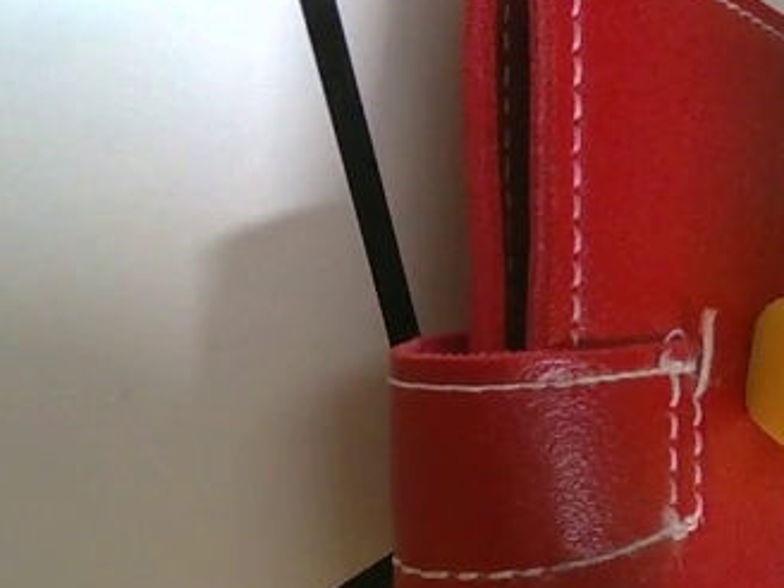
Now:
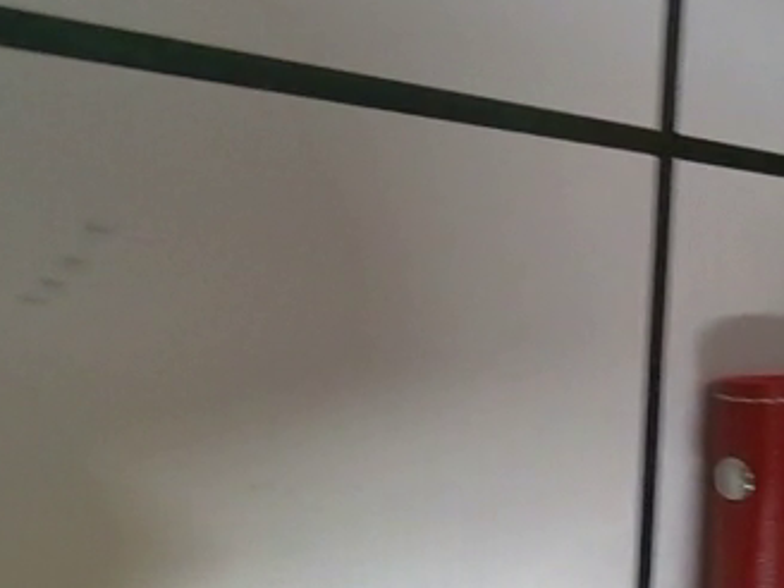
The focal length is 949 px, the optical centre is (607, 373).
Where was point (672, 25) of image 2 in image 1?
out of view
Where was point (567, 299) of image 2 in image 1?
out of view
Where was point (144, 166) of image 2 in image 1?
out of view
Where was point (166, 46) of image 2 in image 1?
out of view
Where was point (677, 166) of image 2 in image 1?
out of view
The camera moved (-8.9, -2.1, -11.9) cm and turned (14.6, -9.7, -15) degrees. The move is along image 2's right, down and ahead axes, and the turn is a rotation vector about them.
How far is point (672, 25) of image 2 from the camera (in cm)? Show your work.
Match in image 1: out of view, so can't triangulate
Depth by eye ~ 14.6 cm
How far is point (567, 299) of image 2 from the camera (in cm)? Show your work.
Match in image 1: out of view, so can't triangulate
Depth by eye ~ 13.9 cm
